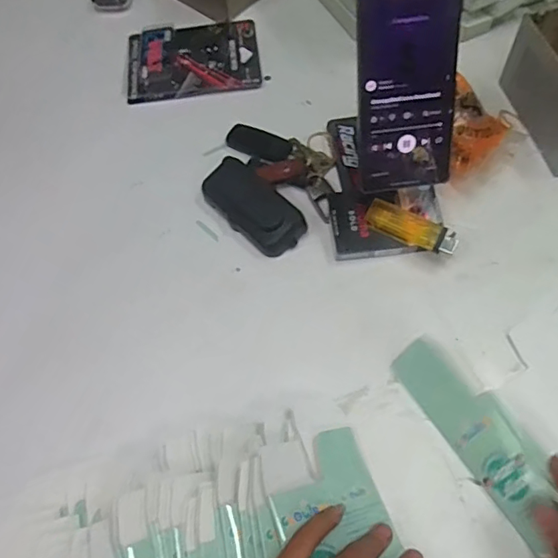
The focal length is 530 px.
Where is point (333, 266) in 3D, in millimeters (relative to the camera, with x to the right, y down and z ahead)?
(49, -11, 478)

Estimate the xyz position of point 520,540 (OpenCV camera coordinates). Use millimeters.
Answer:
(164, 177, 362)

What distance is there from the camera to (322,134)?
21.93 inches

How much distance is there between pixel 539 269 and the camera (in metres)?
0.461

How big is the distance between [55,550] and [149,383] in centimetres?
13.3

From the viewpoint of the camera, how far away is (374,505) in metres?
0.374

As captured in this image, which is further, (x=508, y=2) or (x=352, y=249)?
(x=508, y=2)

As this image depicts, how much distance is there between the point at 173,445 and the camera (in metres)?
0.395

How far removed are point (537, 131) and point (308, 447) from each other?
386 mm

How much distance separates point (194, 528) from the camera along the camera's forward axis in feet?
1.121

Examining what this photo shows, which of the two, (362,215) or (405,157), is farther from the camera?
(362,215)

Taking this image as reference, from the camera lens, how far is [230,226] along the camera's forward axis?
50.2 centimetres

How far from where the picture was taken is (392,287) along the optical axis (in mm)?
464

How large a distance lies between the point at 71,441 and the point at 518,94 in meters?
0.532

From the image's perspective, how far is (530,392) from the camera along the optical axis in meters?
0.409

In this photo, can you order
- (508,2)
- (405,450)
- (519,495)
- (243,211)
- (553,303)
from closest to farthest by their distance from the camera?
1. (519,495)
2. (405,450)
3. (553,303)
4. (243,211)
5. (508,2)

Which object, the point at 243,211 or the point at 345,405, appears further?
the point at 243,211

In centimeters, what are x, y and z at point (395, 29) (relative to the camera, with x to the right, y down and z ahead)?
(8.2, -17.7, 37.8)

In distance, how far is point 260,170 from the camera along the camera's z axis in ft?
1.686

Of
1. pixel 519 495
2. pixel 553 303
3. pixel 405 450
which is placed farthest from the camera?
pixel 553 303

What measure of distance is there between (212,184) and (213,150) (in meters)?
0.056

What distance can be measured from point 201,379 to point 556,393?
0.275 meters

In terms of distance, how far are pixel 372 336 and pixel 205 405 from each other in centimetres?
14.7
